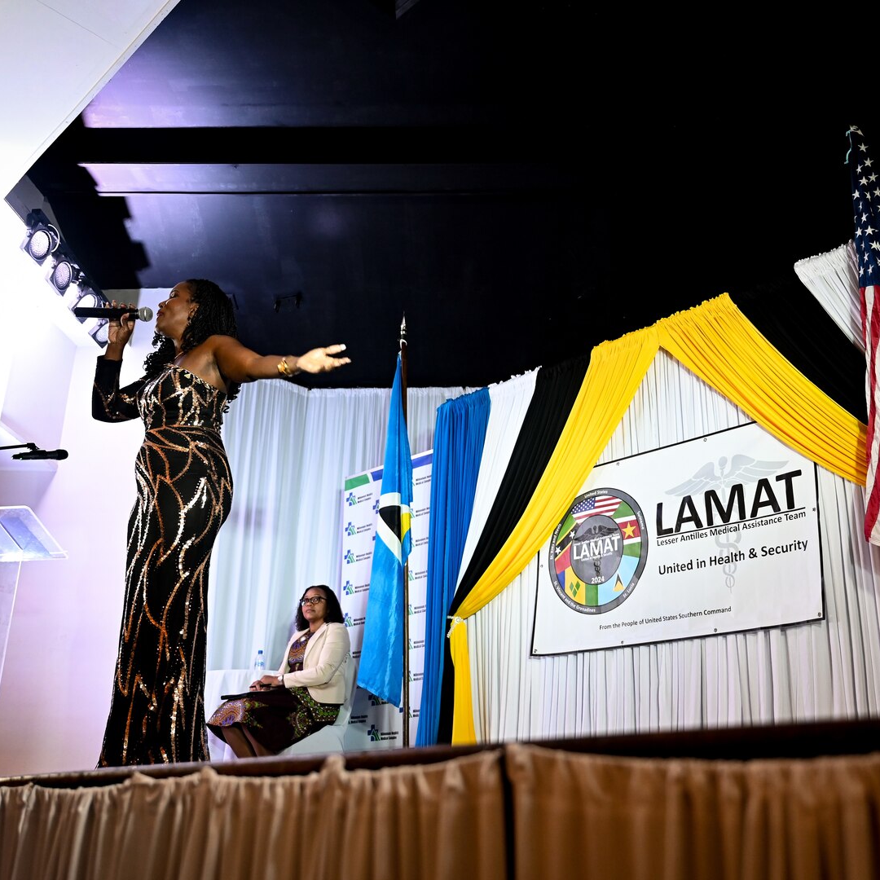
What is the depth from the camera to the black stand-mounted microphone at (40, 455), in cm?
345.3
